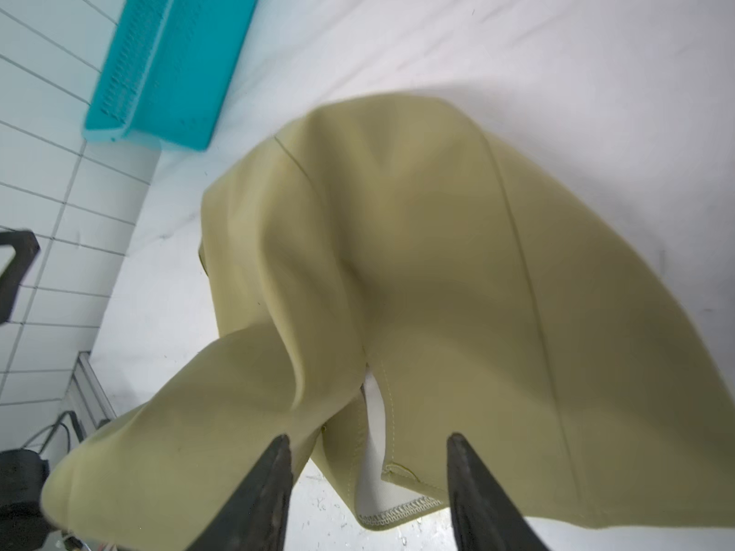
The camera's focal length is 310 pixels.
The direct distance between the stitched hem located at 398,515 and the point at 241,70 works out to 55 cm.
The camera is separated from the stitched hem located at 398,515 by 21 cm.
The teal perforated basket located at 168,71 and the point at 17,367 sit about 55 cm from each other.
